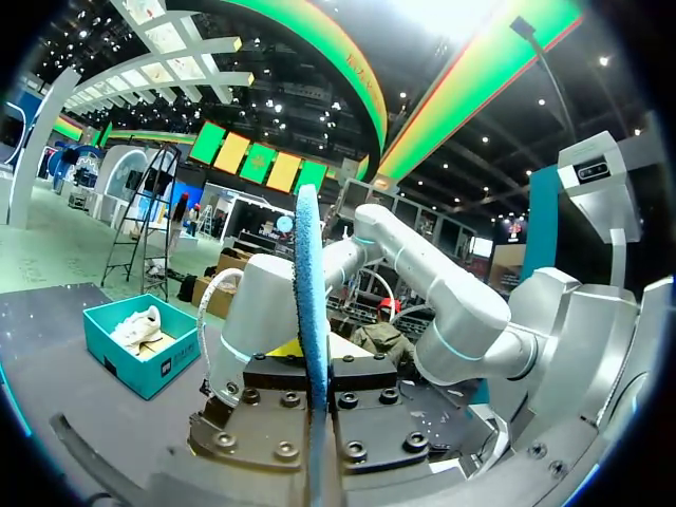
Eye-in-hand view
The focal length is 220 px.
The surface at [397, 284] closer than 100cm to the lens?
no
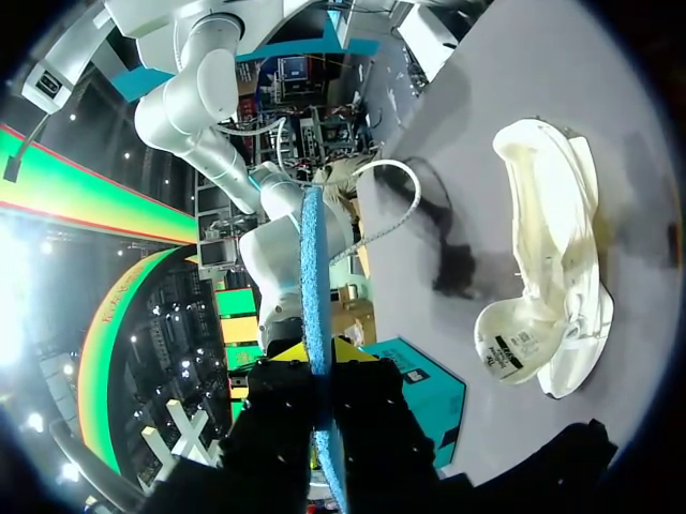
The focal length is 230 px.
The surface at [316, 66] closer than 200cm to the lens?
no
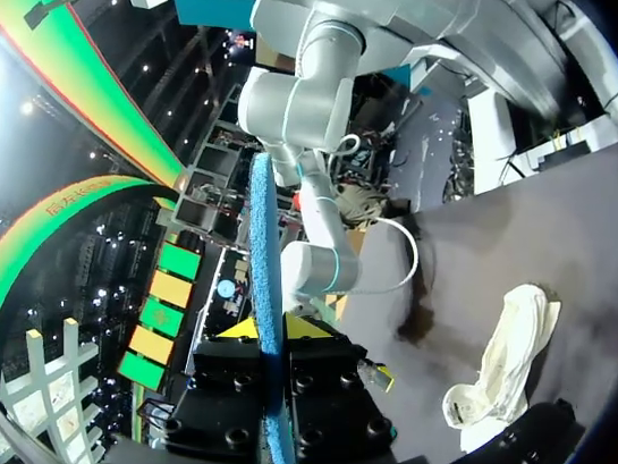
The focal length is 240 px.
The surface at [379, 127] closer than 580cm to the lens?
yes
